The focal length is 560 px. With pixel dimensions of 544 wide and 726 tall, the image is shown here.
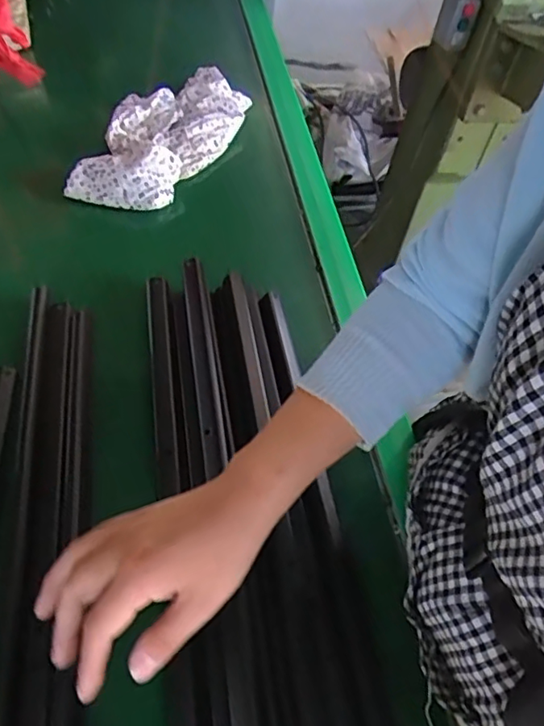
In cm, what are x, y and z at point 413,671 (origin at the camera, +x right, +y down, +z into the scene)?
(11.3, 24.8, 44.9)

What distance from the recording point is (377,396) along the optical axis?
377 millimetres

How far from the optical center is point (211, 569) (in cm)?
33.7

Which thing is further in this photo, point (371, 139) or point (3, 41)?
point (371, 139)

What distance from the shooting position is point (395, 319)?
1.263 ft

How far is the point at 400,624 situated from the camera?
473mm

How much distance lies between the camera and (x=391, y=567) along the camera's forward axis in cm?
49.2

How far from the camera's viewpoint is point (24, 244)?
0.761 metres

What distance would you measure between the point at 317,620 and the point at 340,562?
51mm

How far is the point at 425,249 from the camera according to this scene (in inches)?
14.76

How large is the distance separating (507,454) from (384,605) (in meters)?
0.258

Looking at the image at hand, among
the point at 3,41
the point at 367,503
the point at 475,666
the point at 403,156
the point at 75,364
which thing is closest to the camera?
the point at 475,666

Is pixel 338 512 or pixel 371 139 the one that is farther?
pixel 371 139

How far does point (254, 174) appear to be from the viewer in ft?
2.700

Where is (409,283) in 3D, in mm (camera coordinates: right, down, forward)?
(94, -54, 387)

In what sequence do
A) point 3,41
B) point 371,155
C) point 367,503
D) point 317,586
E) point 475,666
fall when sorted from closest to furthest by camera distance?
point 475,666 → point 317,586 → point 367,503 → point 3,41 → point 371,155

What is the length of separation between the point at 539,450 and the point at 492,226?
0.429ft

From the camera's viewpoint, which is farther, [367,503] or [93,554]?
[367,503]

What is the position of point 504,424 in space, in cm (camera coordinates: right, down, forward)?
(11.0, 2.9, 26.5)

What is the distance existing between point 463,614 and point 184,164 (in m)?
0.580

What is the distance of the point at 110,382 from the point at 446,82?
33.42 inches

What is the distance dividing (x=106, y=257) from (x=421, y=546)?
531 mm

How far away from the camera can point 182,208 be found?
2.423ft
